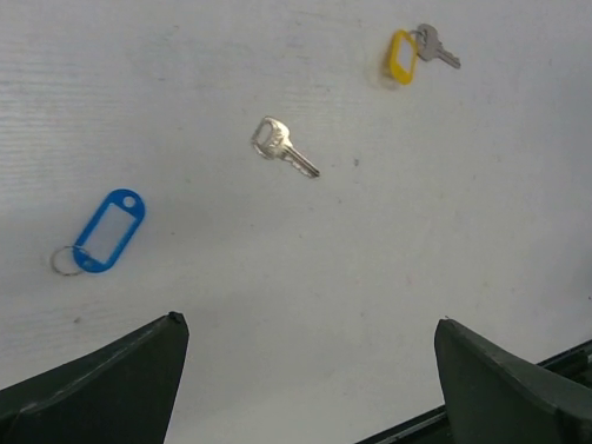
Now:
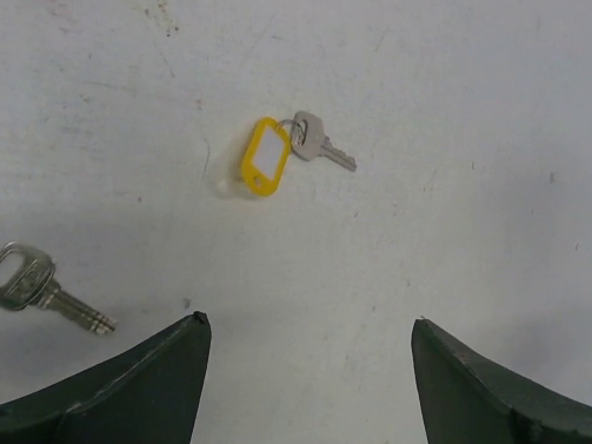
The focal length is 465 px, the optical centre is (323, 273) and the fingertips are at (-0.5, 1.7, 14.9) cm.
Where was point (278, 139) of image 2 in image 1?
[409, 45]
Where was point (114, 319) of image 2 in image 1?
[318, 169]
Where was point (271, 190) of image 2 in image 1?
[409, 80]
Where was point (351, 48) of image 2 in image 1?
out of view
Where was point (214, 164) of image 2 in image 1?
[369, 65]
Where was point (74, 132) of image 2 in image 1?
[293, 46]
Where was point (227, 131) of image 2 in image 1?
[376, 41]
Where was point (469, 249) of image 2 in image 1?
[547, 134]
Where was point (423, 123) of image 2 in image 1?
[510, 27]
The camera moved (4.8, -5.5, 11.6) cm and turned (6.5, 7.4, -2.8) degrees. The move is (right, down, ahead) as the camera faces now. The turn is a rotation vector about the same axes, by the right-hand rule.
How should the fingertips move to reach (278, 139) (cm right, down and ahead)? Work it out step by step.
In image 1: (409, 45)
Lens distortion: small
Without the rotation = (409, 45) rotated by (-6.5, -7.4, 2.8) degrees = (355, 113)
Disparity in x = 355 - 278 = 77 px
Pixels from centre = 355 - 323 = 32 px
Depth = (focal length · move right - pixels from centre · move ahead) / disparity = (465 · 4.8 - 32 · 11.6) / 77 = (2232 - 371.2) / 77 = 1860.8 / 77 = 24.2 cm
Right of the camera = (x - centre x) · depth / focal length = (278 - 323) · 24.2 / 465 = -2.3 cm
Down from the camera = (y - centre y) · depth / focal length = (139 - 273) · 24.2 / 465 = -7.0 cm
From the fingertips = (right, down, depth) - fingertips = (-2.3, -7.0, 24.2) - (-0.5, 1.7, 14.9) = (-1.8, -8.7, 9.3) cm
Between the fingers? no
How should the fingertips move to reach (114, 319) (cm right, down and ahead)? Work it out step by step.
In image 1: (318, 169)
Lens distortion: small
Without the rotation = (318, 169) rotated by (-6.5, -7.4, 2.8) degrees = (262, 221)
Disparity in x = 262 - 114 = 148 px
Pixels from centre = 262 - 323 = -61 px
Depth = (focal length · move right - pixels from centre · move ahead) / disparity = (465 · 4.8 - (-61) · 11.6) / 148 = (2232 - (-707.6)) / 148 = 2939.6 / 148 = 19.9 cm
Right of the camera = (x - centre x) · depth / focal length = (114 - 323) · 19.9 / 465 = -8.9 cm
Down from the camera = (y - centre y) · depth / focal length = (319 - 273) · 19.9 / 465 = 2.0 cm
From the fingertips = (right, down, depth) - fingertips = (-8.9, 2.0, 19.9) - (-0.5, 1.7, 14.9) = (-8.4, 0.3, 5.0) cm
Between the fingers? no
